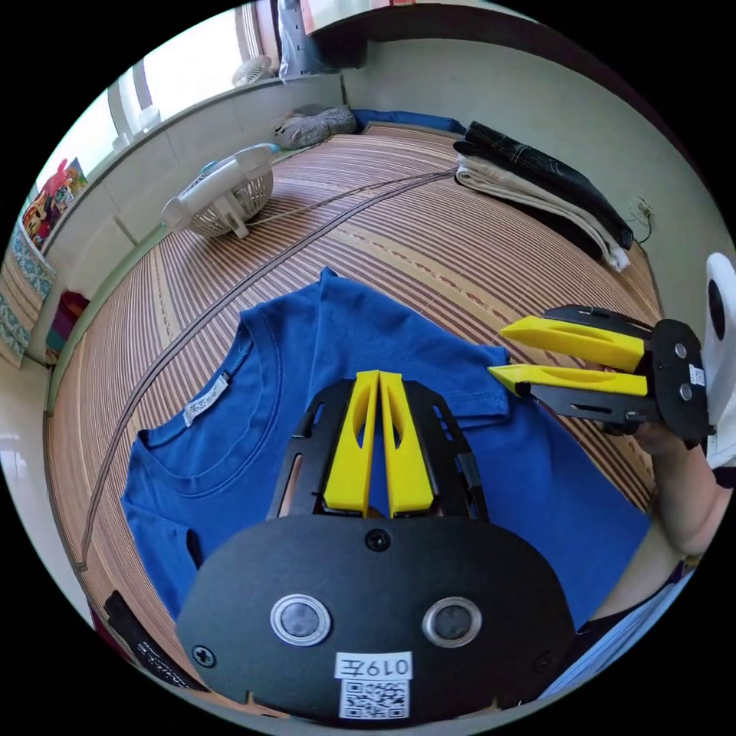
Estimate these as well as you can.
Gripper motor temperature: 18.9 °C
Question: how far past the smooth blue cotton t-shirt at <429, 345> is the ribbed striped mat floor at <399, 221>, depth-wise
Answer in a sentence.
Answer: It's 13.1 cm farther away.

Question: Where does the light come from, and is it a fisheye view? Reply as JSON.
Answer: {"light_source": "window", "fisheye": true}

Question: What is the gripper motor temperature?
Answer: 18.9 °C

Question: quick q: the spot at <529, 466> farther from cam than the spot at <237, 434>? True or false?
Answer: false

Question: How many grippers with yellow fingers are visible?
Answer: There are two grippers with yellow fingers.

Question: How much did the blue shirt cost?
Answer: I can't tell the shirt's price from the photo.

